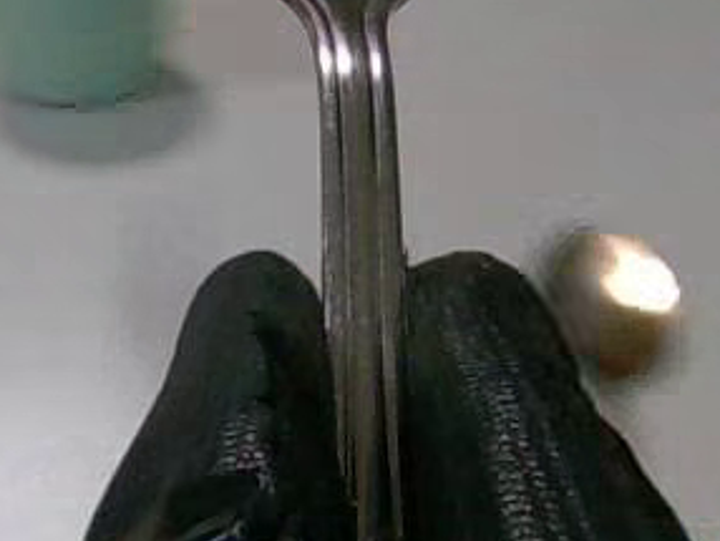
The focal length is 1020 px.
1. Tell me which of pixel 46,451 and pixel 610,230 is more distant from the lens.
Pixel 610,230
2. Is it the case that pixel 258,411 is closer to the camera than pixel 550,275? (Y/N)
Y
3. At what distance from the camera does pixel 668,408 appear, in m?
About 0.288 meters
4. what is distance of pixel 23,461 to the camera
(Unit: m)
About 0.252 meters
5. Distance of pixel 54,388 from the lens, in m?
About 0.271 meters
